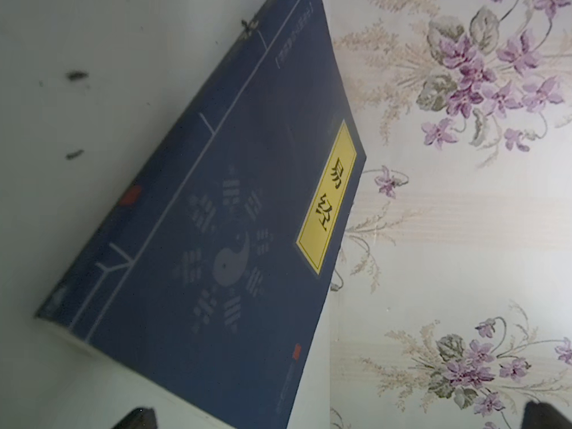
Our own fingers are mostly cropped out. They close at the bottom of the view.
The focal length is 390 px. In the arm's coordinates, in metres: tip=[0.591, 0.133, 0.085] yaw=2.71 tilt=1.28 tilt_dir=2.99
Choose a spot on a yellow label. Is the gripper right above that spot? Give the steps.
Yellow label: pixel (321, 218)
Where the gripper would land: (151, 379)
Offset right in the image ≈ 0.122 m
Offset up in the image ≈ 0.019 m
Image right, in the arm's axes = (cos(yaw), sin(yaw)) = (cos(2.71), sin(2.71)) = (-0.908, 0.418)
Image up, in the arm's axes = (-sin(yaw), cos(yaw)) = (-0.418, -0.908)
Move = offset right × image right + offset up × image up = 0.122 × (-0.908, 0.418) + 0.019 × (-0.418, -0.908) = (-0.119, 0.034) m
Goal = tip + move = (0.591, 0.133) + (-0.119, 0.034) = (0.472, 0.167) m
Distance to move = √((-0.119)² + 0.034²) = 0.124 m
Lined up (within 0.02 m)? 0.124 ≥ 0.02, so no
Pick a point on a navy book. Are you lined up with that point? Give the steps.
Navy book: pixel (191, 290)
Where the gripper would land: (151, 379)
Offset right in the image ≈ 0.019 m
Offset up in the image ≈ 0.019 m
Image right, in the arm's axes = (cos(yaw), sin(yaw)) = (cos(2.71), sin(2.71)) = (-0.908, 0.418)
Image up, in the arm's axes = (-sin(yaw), cos(yaw)) = (-0.418, -0.908)
Move = offset right × image right + offset up × image up = 0.019 × (-0.908, 0.418) + 0.019 × (-0.418, -0.908) = (-0.025, -0.009) m
Goal = tip + move = (0.591, 0.133) + (-0.025, -0.009) = (0.566, 0.124) m
Distance to move = √((-0.025)² + (-0.009)²) = 0.027 m
Lined up (within 0.02 m)? 0.027 ≥ 0.02, so no
